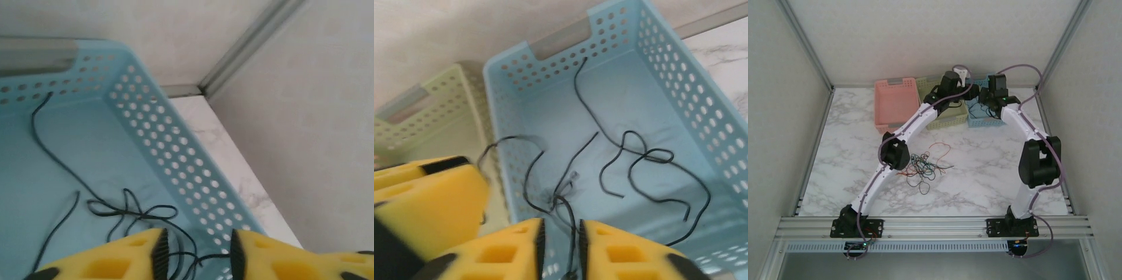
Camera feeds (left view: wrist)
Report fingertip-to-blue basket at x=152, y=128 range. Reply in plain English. Something like 23.7 centimeters.
